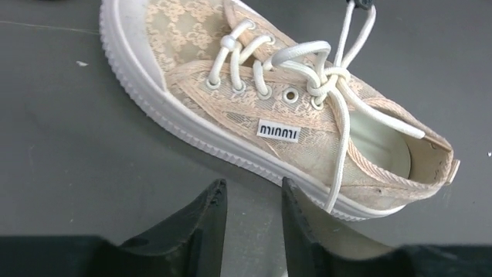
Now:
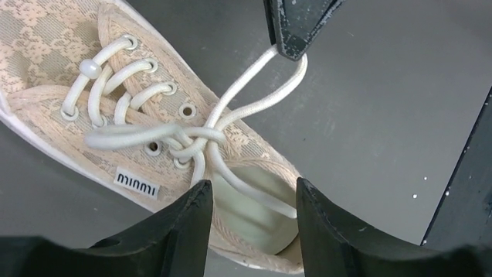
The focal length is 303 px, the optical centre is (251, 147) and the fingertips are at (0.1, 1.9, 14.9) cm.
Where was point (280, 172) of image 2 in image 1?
[395, 108]
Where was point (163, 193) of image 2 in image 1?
[304, 134]
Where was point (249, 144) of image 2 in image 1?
[363, 88]
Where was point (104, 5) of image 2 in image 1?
out of view
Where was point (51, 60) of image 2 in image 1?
[186, 49]
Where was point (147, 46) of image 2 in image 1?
[262, 26]
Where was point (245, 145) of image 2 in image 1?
[360, 89]
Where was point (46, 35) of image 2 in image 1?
[183, 29]
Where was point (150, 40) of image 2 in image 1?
[263, 23]
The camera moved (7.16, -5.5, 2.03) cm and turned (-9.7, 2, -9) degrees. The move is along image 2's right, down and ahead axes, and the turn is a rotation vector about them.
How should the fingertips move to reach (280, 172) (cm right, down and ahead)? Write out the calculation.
In image 1: (395, 108)
Lens distortion: small
Without the rotation = (395, 108) rotated by (9.7, -2, 9) degrees = (395, 78)
Disparity in x = 395 − 280 = 115 px
Pixels from centre = 395 − 251 = 144 px
Depth = (focal length × move right − pixels from centre × move ahead) / disparity = (303 × 7.16 − 144 × 2.03) / 115 = (2169.48 − 292.32) / 115 = 1877.16 / 115 = 16.3 cm
Right of the camera = (x − centre x) × depth / focal length = (280 − 251) × 16.3 / 303 = 1.6 cm
Down from the camera = (y − centre y) × depth / focal length = (172 − 147) × 16.3 / 303 = 1.3 cm
From the fingertips = (right, down, depth) − fingertips = (1.6, 1.3, 16.3) − (0.1, 1.9, 14.9) = (1.5, -0.6, 1.4) cm
Between the fingers? maybe
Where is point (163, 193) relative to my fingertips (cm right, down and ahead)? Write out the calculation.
In image 1: (304, 134)
Lens distortion: small
Without the rotation = (304, 134) rotated by (9.7, -2, 9) degrees = (300, 90)
Disparity in x = 300 − 163 = 137 px
Pixels from centre = 300 − 251 = 49 px
Depth = (focal length × move right − pixels from centre × move ahead) / disparity = (303 × 7.16 − 49 × 2.03) / 137 = (2169.48 − 99.47) / 137 = 2070.01 / 137 = 15.1 cm
Right of the camera = (x − centre x) × depth / focal length = (163 − 251) × 15.1 / 303 = -4.4 cm
Down from the camera = (y − centre y) × depth / focal length = (193 − 147) × 15.1 / 303 = 2.3 cm
From the fingertips = (right, down, depth) − fingertips = (-4.4, 2.3, 15.1) − (0.1, 1.9, 14.9) = (-4.5, 0.4, 0.2) cm
Between the fingers? maybe
